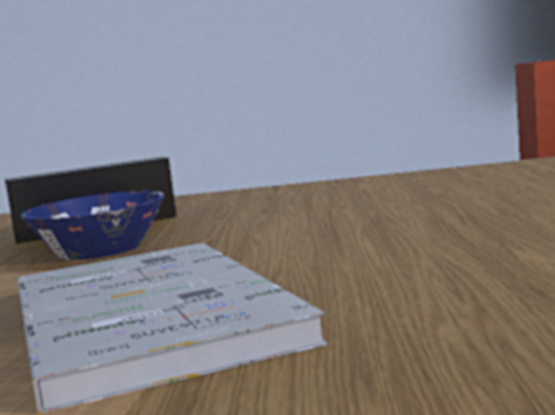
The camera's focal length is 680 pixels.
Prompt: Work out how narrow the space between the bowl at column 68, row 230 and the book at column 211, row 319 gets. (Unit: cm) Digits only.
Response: 6.8

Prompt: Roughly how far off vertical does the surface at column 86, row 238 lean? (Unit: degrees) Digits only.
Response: 33

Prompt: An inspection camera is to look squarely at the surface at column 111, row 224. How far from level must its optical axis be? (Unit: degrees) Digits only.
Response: 31

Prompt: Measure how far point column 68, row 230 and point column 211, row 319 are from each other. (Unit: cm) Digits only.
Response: 25.0

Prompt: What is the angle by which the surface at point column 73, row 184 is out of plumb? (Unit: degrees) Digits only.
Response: 0

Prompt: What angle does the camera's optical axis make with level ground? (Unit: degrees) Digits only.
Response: 10

